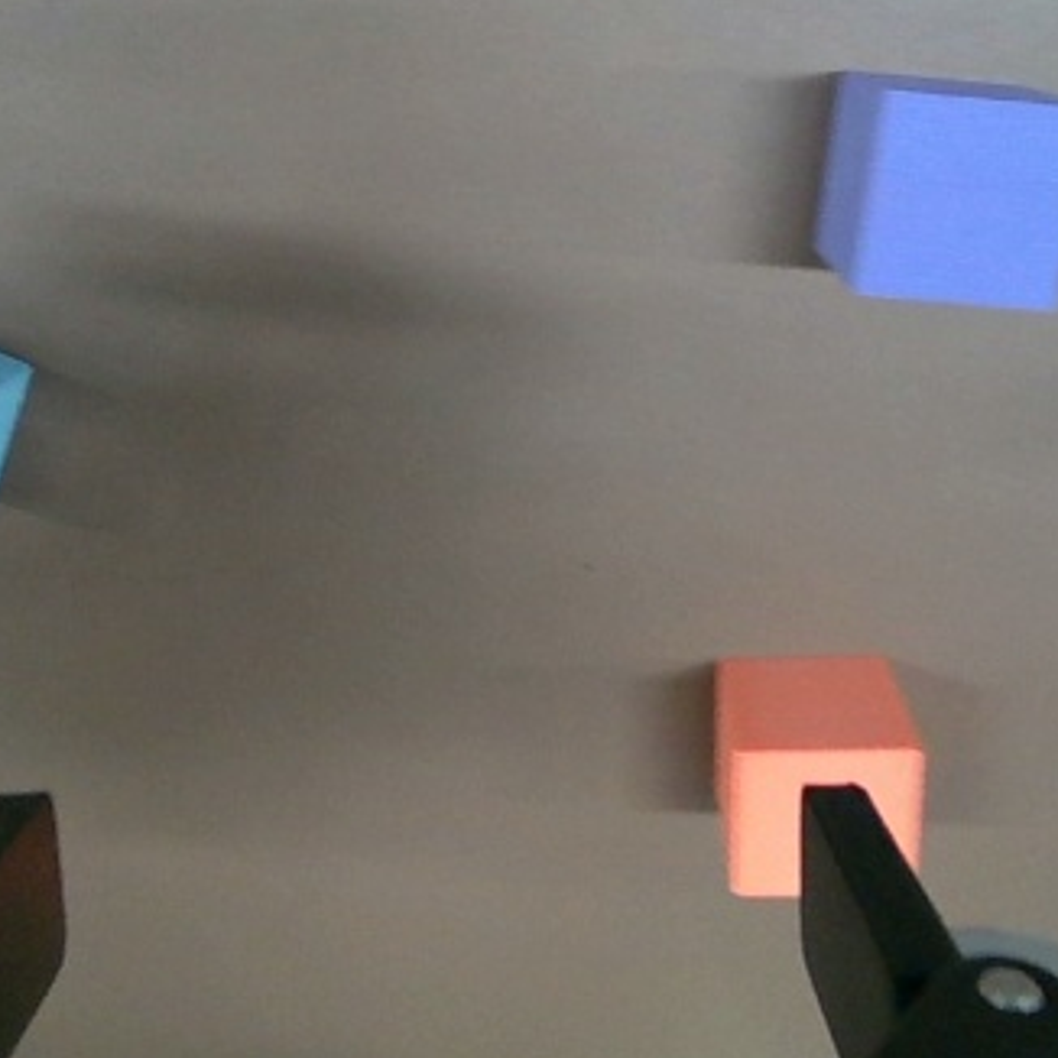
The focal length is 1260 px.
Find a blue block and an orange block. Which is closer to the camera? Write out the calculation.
Blue block: pixel (955, 183), depth: about 35.2 cm
Orange block: pixel (819, 718), depth: about 43.8 cm
Comparison: 35.2 < 43.8
Closer to the camera: blue block
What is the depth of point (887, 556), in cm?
45.8
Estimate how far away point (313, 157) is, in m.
0.42
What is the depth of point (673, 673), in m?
0.48
